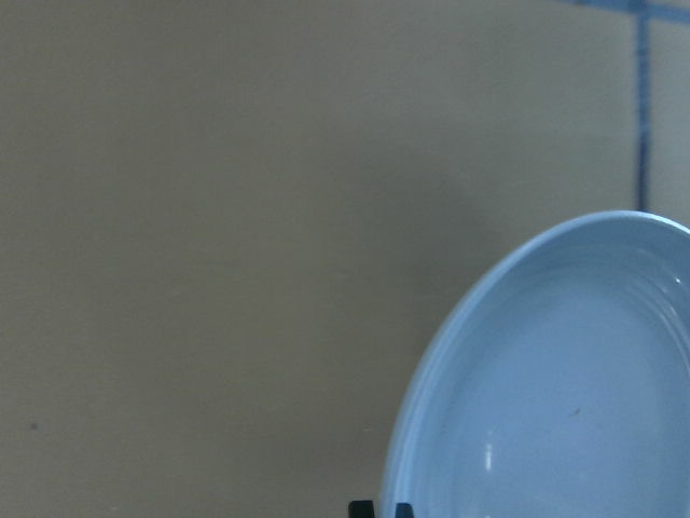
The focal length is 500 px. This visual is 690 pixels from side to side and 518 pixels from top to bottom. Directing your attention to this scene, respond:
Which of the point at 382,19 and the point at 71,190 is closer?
the point at 71,190

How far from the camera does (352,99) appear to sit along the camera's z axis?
252 millimetres

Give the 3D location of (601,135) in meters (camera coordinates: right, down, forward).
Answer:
(0.154, -0.076, 0.302)

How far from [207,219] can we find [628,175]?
252mm

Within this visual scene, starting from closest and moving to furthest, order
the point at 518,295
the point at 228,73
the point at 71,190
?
the point at 518,295
the point at 71,190
the point at 228,73

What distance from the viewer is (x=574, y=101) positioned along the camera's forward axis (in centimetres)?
29.5

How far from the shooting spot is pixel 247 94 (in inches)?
9.29

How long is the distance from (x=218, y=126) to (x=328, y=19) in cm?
7.8

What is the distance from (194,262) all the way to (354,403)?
104 millimetres

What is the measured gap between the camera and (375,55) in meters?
0.256

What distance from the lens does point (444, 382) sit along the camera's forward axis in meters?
0.183

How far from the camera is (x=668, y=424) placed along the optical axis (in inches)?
8.62

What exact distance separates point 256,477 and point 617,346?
0.562 ft

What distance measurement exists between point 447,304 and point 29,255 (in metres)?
0.198

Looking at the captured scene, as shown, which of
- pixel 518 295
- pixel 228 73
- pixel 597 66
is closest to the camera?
pixel 518 295

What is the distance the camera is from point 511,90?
0.282 metres

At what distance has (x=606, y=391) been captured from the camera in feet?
0.688

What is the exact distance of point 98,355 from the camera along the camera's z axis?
21.6cm

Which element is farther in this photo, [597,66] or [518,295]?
[597,66]

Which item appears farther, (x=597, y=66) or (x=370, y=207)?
(x=597, y=66)

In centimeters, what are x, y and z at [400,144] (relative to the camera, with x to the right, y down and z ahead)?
(2.9, -6.1, 26.1)

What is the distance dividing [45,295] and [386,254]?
155 mm

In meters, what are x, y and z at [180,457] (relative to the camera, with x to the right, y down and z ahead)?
(-0.074, 0.088, 0.226)
